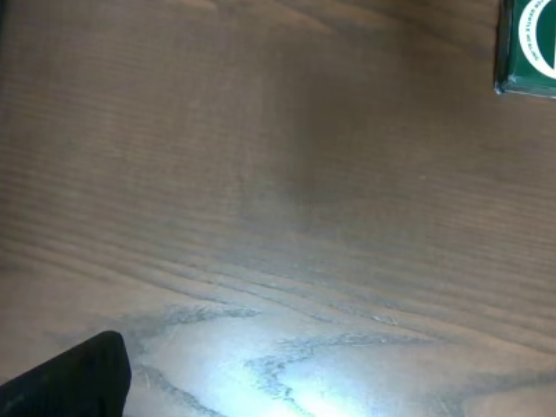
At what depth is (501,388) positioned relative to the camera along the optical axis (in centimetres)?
26.4

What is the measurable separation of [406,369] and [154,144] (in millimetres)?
209

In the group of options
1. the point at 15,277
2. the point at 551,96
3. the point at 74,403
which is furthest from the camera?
the point at 15,277

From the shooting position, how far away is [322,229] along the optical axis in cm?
27.9

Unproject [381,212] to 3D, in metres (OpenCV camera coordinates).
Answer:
(0.065, 0.003, 0.276)

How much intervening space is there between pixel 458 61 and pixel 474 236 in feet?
0.368

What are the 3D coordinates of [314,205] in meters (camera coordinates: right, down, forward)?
(0.023, -0.002, 0.280)

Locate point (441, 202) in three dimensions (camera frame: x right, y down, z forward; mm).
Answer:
(103, -3, 272)

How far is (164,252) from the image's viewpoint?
289 millimetres

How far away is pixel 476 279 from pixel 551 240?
0.054 metres

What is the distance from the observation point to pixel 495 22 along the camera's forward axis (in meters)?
0.272

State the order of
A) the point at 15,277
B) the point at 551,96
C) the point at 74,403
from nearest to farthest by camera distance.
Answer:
the point at 74,403
the point at 551,96
the point at 15,277

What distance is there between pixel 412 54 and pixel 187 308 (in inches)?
8.35

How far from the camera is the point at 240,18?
290 millimetres

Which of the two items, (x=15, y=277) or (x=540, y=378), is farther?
(x=15, y=277)

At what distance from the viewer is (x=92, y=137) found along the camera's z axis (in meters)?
0.296

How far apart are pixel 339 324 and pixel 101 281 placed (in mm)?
147

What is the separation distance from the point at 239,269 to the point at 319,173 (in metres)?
0.077

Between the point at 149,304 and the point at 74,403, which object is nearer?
the point at 74,403

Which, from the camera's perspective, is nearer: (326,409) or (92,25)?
(326,409)

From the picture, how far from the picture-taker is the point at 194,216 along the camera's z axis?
0.288m

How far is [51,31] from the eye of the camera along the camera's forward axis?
0.302 m

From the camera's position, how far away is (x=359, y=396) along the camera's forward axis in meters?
0.273
